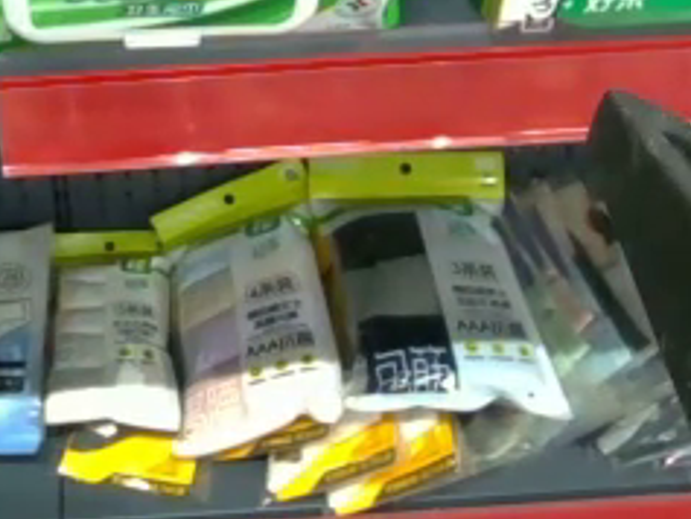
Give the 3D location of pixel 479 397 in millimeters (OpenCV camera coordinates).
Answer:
(80, 88, 664)

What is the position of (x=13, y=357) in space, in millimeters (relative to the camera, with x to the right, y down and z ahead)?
(-250, 75, 698)

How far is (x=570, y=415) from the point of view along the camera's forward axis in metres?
0.686

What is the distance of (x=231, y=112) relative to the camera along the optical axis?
0.370 m

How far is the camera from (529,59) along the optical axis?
391 millimetres

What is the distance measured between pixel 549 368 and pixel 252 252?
0.228 m

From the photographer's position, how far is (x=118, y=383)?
2.284 ft

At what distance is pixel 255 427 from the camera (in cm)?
68.0

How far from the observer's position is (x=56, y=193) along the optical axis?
79.5 centimetres

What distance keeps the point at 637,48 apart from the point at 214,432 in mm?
407

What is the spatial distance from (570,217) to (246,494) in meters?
0.340

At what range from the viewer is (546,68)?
39.4 centimetres

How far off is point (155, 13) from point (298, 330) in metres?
0.391

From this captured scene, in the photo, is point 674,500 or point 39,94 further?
point 674,500

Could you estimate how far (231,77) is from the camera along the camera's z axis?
36.5cm

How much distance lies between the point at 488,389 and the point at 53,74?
0.402 meters

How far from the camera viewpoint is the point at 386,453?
2.219 feet

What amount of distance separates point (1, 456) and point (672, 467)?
1.549 ft

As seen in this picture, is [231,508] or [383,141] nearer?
[383,141]

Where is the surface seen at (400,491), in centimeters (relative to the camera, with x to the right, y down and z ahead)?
(3.2, 15.6, 69.4)

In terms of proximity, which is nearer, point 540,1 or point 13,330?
point 540,1
